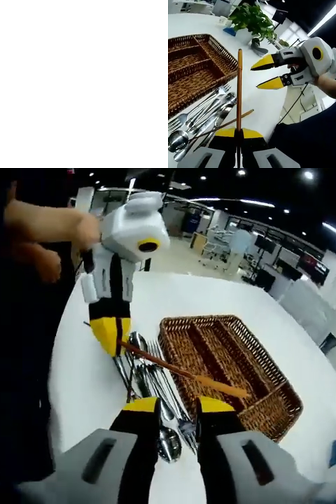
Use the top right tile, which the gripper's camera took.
Question: How far from point (208, 111) is point (252, 67)? In millimetres, please. Digits only.
Answer: 160

Question: Give me the depth of point (271, 154). In millimetres, please. Digits only.
Answer: 49

Question: Please report the distance between the lens and point (252, 67). In millimetres, please. Digits only.
Answer: 163

Question: In this picture, how far from the camera is point (260, 102)? In millimetres, please. Digits only.
Answer: 351

Question: Depth to point (197, 27), please. In millimetres, please. Digits only.
Answer: 382

Question: What distance is there between point (271, 154) and point (291, 98)? In millimetres, please. Digits only.
Answer: 2641

Question: Range to point (226, 18)? In millimetres, please. Digits only.
Answer: 602

